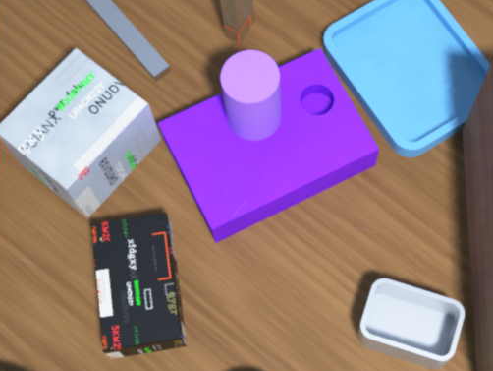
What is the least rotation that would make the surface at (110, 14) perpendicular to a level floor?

90°.

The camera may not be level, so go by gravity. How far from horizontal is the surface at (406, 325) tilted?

0°.

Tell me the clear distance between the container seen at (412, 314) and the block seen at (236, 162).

87 mm.

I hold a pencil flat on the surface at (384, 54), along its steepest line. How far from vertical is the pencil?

90°.

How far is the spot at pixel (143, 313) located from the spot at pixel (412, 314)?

193 mm.

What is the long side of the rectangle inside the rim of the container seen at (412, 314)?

60 mm.

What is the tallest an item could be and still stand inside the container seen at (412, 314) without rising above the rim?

33 mm.

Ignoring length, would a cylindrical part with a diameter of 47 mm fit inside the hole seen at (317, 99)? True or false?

False.

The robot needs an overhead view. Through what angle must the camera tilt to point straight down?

20°.

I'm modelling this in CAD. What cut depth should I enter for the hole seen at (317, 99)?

16 mm.

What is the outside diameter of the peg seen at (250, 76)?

41 mm.

